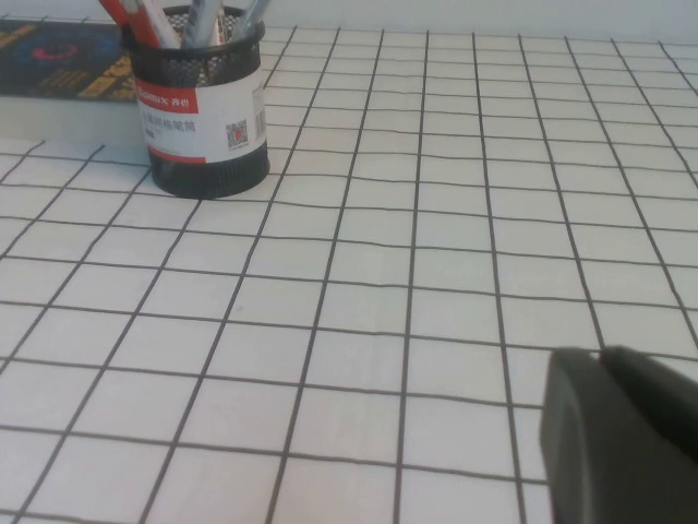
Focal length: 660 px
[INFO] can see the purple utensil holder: No
